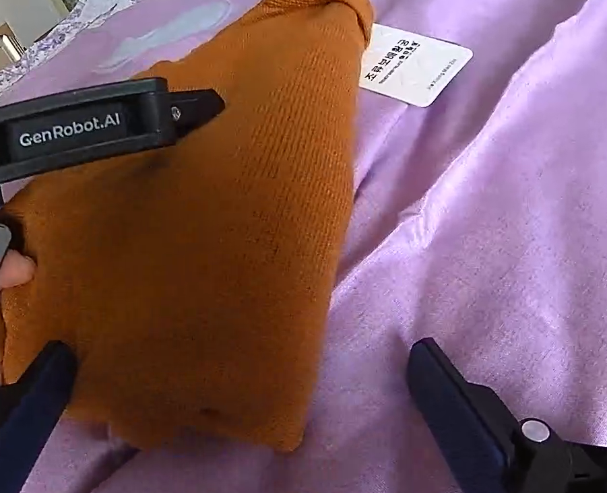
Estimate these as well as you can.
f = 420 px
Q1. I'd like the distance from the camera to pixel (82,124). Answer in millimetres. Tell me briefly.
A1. The range from the camera to pixel (82,124) is 93 mm.

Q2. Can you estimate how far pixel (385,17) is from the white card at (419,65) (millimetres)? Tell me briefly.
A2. The white card at (419,65) and pixel (385,17) sit about 58 mm from each other.

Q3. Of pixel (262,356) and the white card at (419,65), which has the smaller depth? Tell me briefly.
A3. Of pixel (262,356) and the white card at (419,65), the shallower in depth is pixel (262,356).

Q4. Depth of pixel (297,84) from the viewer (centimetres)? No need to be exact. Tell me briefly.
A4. In camera coordinates, pixel (297,84) has a depth of 14 cm.

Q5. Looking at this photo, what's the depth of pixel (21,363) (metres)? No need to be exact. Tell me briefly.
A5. From the viewpoint of this photo, pixel (21,363) is 0.11 m away.

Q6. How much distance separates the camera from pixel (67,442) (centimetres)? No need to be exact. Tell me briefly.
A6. Measured from the camera, pixel (67,442) is 10 cm away.

